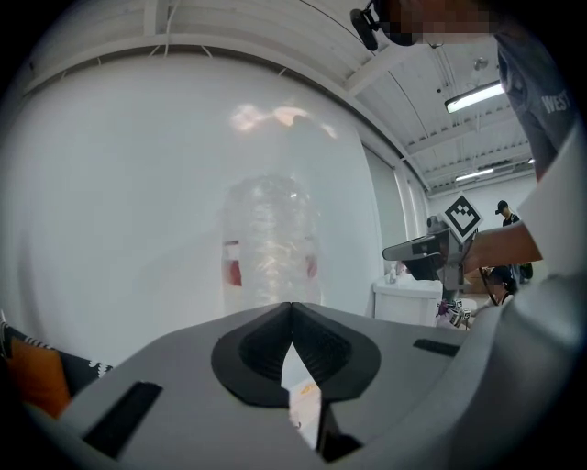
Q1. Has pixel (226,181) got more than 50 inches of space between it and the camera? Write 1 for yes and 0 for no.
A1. 0

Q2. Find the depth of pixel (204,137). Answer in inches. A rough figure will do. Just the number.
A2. 19

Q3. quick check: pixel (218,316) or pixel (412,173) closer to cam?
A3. pixel (218,316)

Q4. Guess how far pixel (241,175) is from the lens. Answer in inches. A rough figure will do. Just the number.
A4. 22

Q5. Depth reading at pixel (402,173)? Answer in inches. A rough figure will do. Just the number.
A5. 81

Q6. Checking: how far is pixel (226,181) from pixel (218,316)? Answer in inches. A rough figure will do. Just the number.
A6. 21

